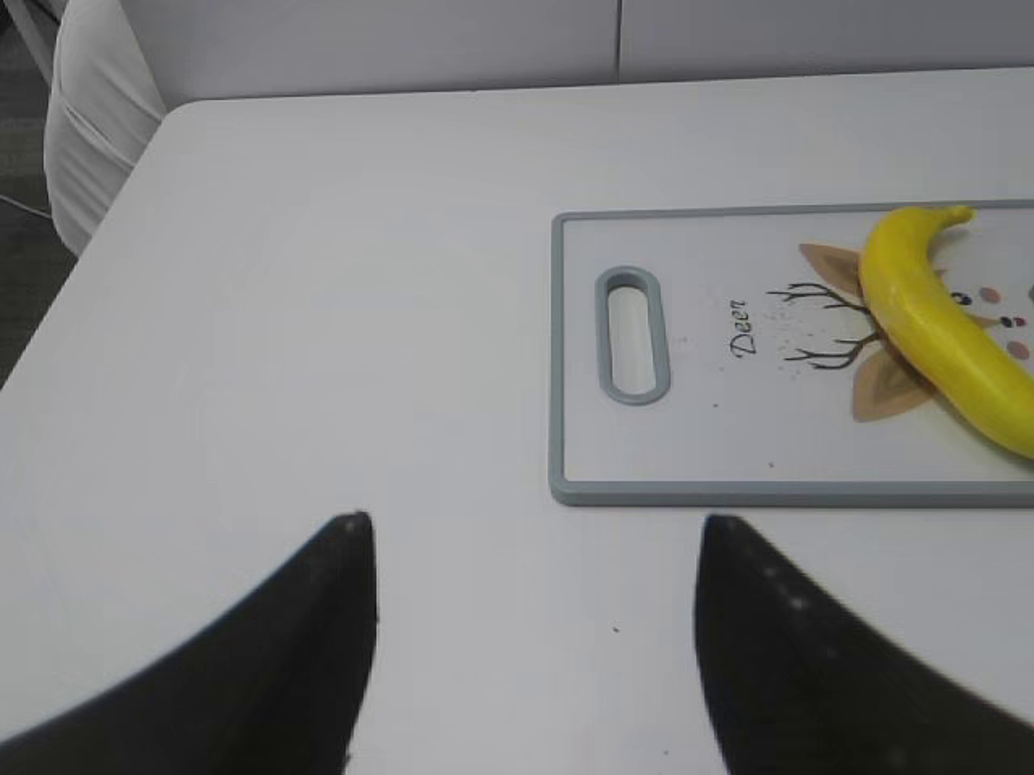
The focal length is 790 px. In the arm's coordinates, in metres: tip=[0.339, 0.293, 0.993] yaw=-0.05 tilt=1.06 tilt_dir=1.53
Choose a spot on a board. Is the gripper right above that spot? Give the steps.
Board: pixel (697, 451)
Spot straight below the gripper: below the image
Gap right in the image: about 0.084 m
Gap up in the image: about 0.177 m
Image right, in the arm's axes = (cos(yaw), sin(yaw)) = (cos(-0.05), sin(-0.05)) = (0.999, -0.050)
Image up, in the arm's axes = (-sin(yaw), cos(yaw)) = (0.050, 0.999)
Move = gap right * image right + gap up * image up = 0.084 * (0.999, -0.050) + 0.177 * (0.050, 0.999) = (0.093, 0.173) m
Goal = tip + move = (0.339, 0.293) + (0.093, 0.173) = (0.432, 0.466) m
Length of the move = sqrt(0.093^2 + 0.173^2) = 0.196 m
Lined up (within 0.02 m)? 0.196 >= 0.02, so no
